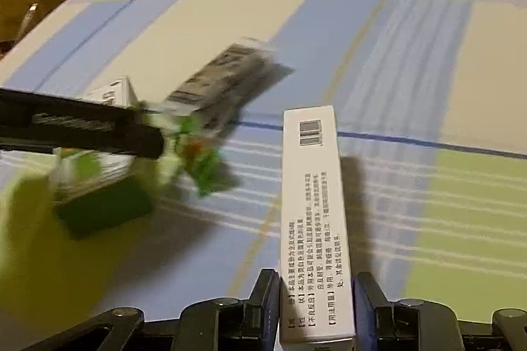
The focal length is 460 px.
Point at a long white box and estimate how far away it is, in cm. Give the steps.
Position in the image: (318, 228)
Edges: (280, 244), (347, 240)
Span in the image = sqrt((347 - 280)**2 + (244 - 240)**2) = 67 px
Real span ~ 2.2 cm
Depth = focal length * real span / span in the image = 460 * 2.2 / 67 = 15.1 cm
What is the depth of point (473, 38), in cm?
31.5
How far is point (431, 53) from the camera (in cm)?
31.0
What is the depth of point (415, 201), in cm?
22.9
